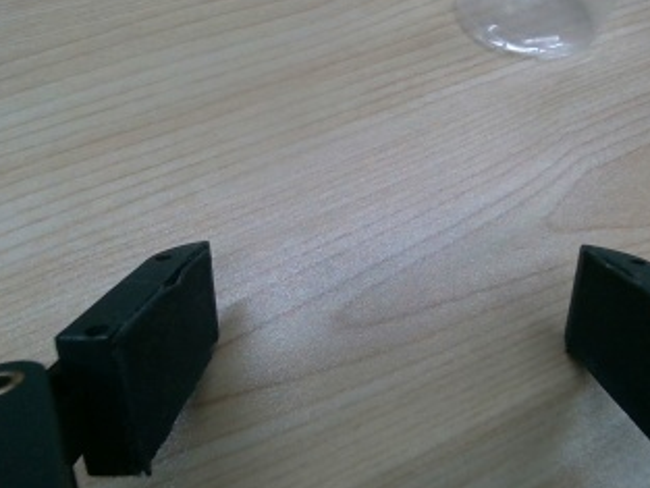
quick check: the spot at (x=34, y=23) or the spot at (x=408, y=416) closer to cam?

The spot at (x=408, y=416).

what's the gap in depth from the spot at (x=364, y=347) to the spot at (x=476, y=42)

4.7 centimeters.

What depth would a depth sensor at the camera report for the spot at (x=491, y=75)?

13.9 centimeters.

What distance is the spot at (x=77, y=90) from the camera at?

14.2 centimeters.

Distance of the spot at (x=642, y=470) from the lens?

8.5 centimeters.

